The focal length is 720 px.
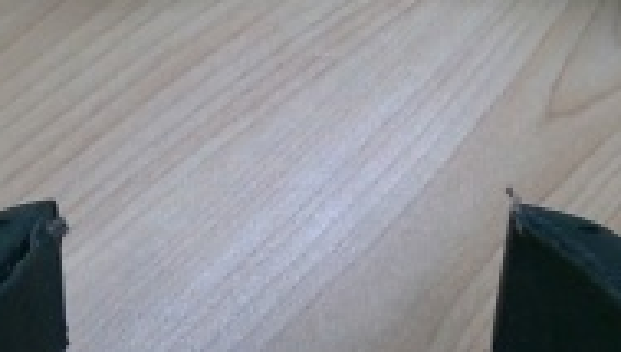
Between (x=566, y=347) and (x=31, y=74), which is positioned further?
(x=31, y=74)

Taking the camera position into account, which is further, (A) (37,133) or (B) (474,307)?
(A) (37,133)

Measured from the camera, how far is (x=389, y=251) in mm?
148

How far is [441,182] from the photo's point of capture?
159 mm

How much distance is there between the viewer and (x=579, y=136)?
0.168 m

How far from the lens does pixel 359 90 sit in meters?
0.175

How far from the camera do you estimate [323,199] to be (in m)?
0.155

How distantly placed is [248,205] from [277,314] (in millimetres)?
27

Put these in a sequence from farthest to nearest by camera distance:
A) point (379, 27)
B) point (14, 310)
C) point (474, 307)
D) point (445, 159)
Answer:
point (379, 27) → point (445, 159) → point (474, 307) → point (14, 310)

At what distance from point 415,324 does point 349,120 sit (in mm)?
53

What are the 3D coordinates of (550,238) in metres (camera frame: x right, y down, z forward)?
(0.029, 0.008, 0.091)

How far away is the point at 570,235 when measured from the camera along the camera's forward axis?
0.299ft

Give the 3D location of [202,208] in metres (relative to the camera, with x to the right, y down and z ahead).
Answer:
(-0.024, 0.007, 0.153)

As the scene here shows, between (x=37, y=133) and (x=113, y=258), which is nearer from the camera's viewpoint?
(x=113, y=258)

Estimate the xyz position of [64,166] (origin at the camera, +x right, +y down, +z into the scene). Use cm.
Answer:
(-5.7, -0.2, 15.9)

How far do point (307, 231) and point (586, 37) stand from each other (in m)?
0.090

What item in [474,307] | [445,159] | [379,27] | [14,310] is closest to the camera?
[14,310]

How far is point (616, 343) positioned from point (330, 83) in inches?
4.30

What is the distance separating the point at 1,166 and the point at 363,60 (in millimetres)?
91

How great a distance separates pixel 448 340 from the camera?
0.136 m

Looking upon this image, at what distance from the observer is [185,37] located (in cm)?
18.6

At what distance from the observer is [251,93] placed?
174 millimetres
